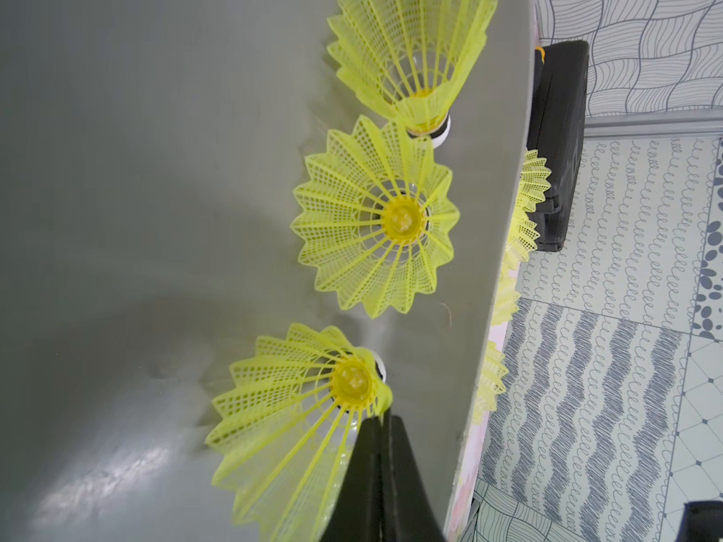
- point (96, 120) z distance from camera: 3 inches.
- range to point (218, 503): 5 inches.
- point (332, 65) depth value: 5 inches.
